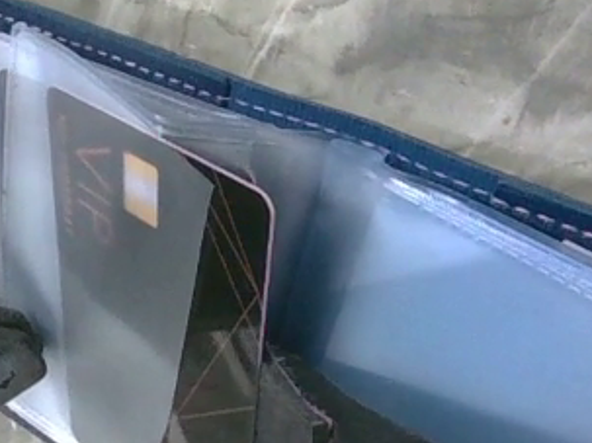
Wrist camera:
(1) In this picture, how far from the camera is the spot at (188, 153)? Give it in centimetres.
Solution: 13.0 cm
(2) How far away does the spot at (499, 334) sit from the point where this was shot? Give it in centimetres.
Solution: 12.4 cm
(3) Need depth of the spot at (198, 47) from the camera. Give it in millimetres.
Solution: 144 mm
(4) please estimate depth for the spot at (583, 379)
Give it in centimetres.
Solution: 12.1 cm
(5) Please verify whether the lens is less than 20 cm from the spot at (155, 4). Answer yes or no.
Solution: yes
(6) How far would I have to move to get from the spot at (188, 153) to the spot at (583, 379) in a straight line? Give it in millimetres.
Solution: 63 mm
